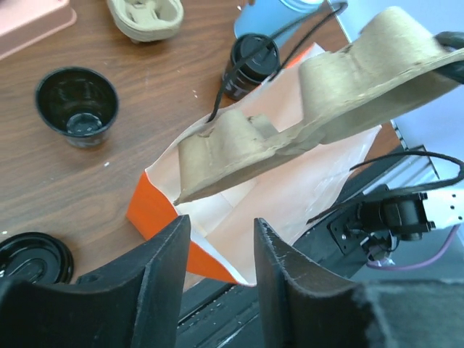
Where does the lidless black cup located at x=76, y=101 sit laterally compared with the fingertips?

That's 21.1 centimeters left.

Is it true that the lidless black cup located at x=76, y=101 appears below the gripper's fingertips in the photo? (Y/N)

N.

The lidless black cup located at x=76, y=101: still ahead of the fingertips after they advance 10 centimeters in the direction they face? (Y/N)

Y.

